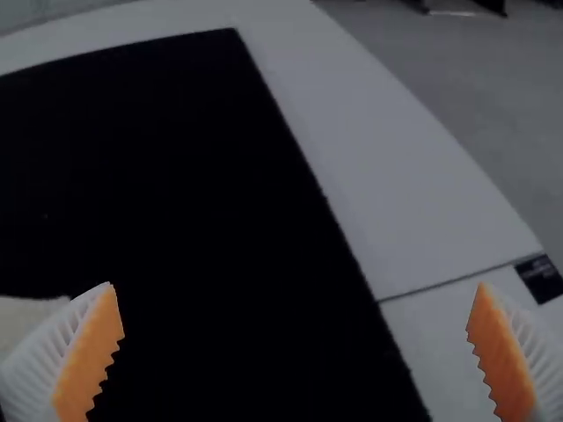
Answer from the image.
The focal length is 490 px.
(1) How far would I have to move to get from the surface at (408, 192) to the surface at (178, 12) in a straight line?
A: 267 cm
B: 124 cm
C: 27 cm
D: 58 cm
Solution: D
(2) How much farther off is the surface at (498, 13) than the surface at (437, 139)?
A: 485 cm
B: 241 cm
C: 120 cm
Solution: B
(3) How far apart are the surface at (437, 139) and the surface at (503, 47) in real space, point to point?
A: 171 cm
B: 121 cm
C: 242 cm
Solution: C
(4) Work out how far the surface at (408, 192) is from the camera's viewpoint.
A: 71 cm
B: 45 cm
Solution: B
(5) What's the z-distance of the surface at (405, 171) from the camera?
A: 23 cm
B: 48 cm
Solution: B
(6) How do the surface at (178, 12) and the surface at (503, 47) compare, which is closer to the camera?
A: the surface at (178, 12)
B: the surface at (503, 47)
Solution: A
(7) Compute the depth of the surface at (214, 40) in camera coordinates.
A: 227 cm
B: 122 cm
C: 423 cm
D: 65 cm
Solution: D
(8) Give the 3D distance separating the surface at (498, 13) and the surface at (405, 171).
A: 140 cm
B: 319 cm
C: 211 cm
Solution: B
